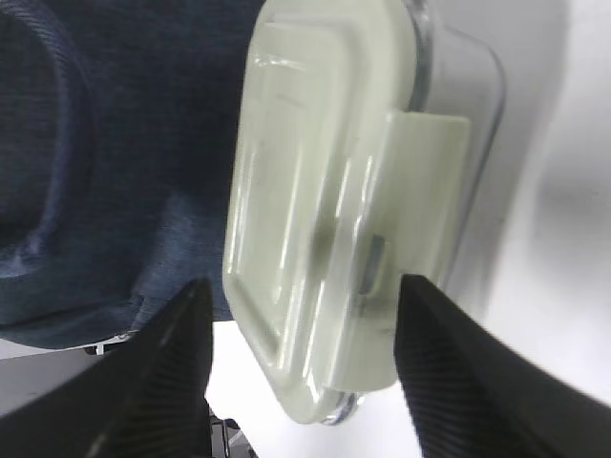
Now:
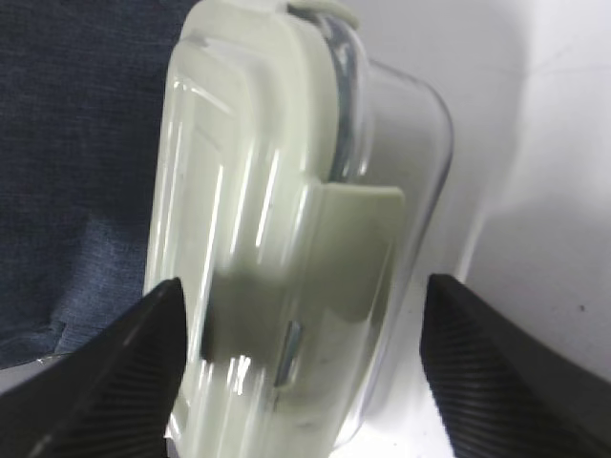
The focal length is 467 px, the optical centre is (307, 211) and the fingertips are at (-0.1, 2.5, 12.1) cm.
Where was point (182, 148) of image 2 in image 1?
[263, 116]
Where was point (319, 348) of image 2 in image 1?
[399, 257]
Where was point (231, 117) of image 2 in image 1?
[318, 76]
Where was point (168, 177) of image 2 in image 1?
[248, 146]
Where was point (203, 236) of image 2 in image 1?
[287, 185]
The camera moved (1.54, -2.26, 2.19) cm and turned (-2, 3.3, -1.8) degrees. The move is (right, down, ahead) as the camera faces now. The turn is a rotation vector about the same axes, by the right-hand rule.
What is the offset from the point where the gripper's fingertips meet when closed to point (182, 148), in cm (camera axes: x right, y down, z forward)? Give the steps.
Match in image 1: (263, 116)
Lens distortion: small
Corrected for the turn = (263, 116) rotated by (2, -3.3, 1.8) degrees = (239, 96)
Disparity in x = 239 - 182 = 57 px
Pixels from centre = 239 - 307 = -68 px
Depth = (focal length * move right - pixels from centre * move ahead) / disparity = (467 * 1.54 - (-68) * 2.19) / 57 = (719.18 - (-148.92)) / 57 = 868.1 / 57 = 15.2 cm
Right of the camera = (x - centre x) * depth / focal length = (182 - 307) * 15.2 / 467 = -4.1 cm
Down from the camera = (y - centre y) * depth / focal length = (148 - 211) * 15.2 / 467 = -2.1 cm
From the fingertips = (right, down, depth) - fingertips = (-4.1, -2.1, 15.2) - (-0.1, 2.5, 12.1) = (-4.0, -4.6, 3.1) cm
Between the fingers? no
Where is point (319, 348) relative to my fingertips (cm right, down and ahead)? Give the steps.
Match in image 1: (399, 257)
Lens distortion: small
Corrected for the turn = (399, 257) rotated by (2, -3.3, 1.8) degrees = (370, 243)
Disparity in y = 243 - 348 = -105 px
Pixels from centre = 243 - 211 = 32 px
Depth = (focal length * move down - pixels from centre * move ahead) / disparity = (467 * (-2.26) - 32 * 2.19) / (-105) = (-1055.42 - 70.08) / (-105) = -1125.5 / (-105) = 10.7 cm
Right of the camera = (x - centre x) * depth / focal length = (319 - 307) * 10.7 / 467 = 0.3 cm
Down from the camera = (y - centre y) * depth / focal length = (348 - 211) * 10.7 / 467 = 3.1 cm
From the fingertips = (right, down, depth) - fingertips = (0.3, 3.1, 10.7) - (-0.1, 2.5, 12.1) = (0.4, 0.6, -1.4) cm
Between the fingers? yes
